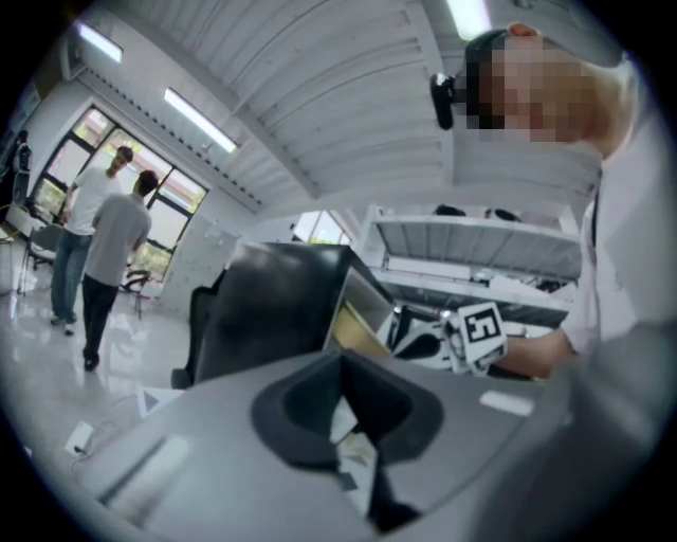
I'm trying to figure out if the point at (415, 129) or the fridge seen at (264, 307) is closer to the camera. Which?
the fridge seen at (264, 307)
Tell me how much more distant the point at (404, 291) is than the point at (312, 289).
85.7cm
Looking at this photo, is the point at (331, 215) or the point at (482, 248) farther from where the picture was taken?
the point at (331, 215)
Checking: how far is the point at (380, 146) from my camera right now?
146.6cm
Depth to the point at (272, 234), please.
387.0cm
